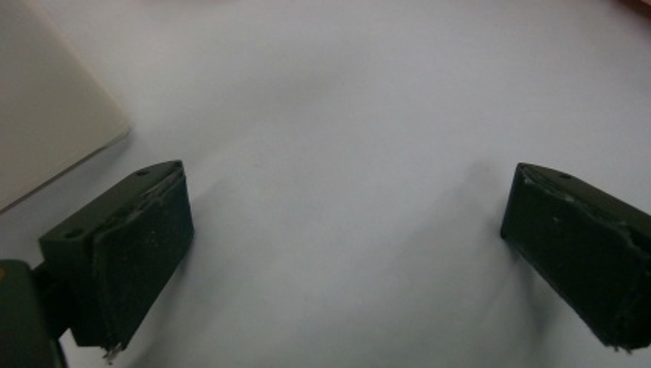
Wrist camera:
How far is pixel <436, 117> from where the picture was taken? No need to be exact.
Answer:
Approximately 11 cm
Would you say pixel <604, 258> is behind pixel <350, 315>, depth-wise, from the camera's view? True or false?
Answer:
False
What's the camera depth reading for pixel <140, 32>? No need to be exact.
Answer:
Approximately 13 cm
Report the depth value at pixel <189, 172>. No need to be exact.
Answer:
Approximately 10 cm
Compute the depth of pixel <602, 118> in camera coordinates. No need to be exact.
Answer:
Approximately 12 cm
